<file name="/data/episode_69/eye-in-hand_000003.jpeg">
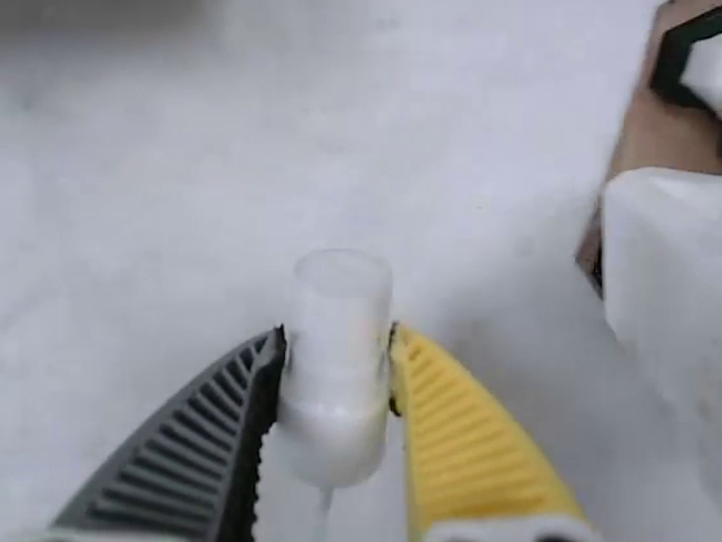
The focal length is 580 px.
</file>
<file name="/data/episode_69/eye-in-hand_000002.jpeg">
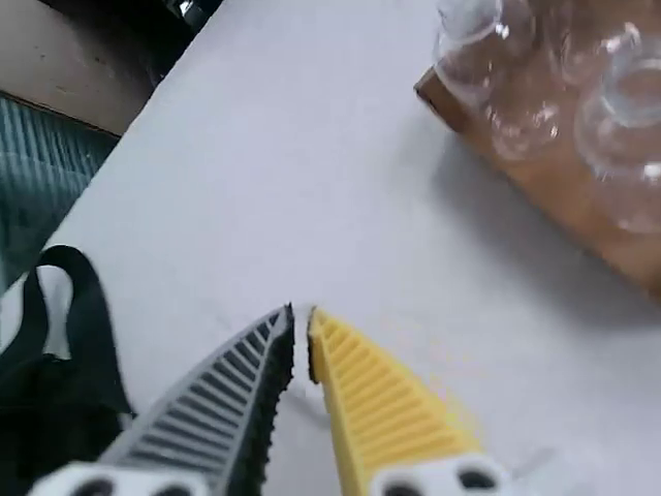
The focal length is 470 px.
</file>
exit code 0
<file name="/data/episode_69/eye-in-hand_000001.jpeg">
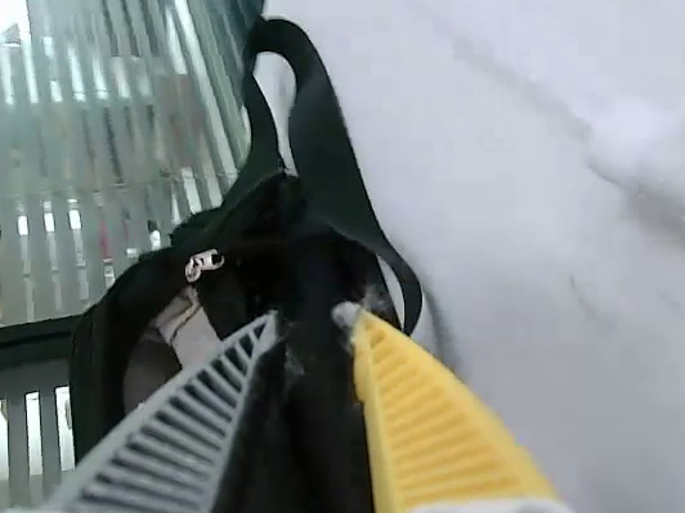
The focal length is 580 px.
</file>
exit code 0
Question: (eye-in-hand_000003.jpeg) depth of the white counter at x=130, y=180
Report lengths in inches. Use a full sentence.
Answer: The depth of the white counter at x=130, y=180 is 6.8 inches.

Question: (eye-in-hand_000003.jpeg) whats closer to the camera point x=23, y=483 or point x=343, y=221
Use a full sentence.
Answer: Measured from the camera, the closer of point x=23, y=483 and point x=343, y=221 is point x=343, y=221.

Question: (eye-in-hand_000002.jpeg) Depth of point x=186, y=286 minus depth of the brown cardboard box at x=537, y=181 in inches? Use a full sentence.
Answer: From the viewpoint, point x=186, y=286 is farther than the brown cardboard box at x=537, y=181 by approximately 5.7 inches.

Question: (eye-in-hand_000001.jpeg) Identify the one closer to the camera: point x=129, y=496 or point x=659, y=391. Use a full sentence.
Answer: Between point x=129, y=496 and point x=659, y=391, the one that comes first in depth is point x=129, y=496.

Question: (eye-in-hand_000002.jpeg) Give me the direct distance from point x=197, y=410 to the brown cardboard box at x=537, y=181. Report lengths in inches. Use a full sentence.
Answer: The distance of point x=197, y=410 from the brown cardboard box at x=537, y=181 is about 8.4 inches.

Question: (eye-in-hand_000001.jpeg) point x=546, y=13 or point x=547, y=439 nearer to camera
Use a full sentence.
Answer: Checking point x=546, y=13 against point x=547, y=439, the one with less depth is point x=546, y=13.

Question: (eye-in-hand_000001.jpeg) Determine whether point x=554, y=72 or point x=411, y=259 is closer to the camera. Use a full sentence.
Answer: Between point x=554, y=72 and point x=411, y=259, the one more in the foreground is point x=554, y=72.

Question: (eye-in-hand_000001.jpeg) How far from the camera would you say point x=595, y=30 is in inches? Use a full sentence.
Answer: Measured from the camera, point x=595, y=30 is 7.3 inches away.

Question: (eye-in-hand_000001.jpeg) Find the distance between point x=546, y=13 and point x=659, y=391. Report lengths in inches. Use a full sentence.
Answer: Between point x=546, y=13 and point x=659, y=391, the distance is 5.2 inches.

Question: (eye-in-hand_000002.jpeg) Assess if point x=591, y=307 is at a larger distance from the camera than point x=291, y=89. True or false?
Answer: False.

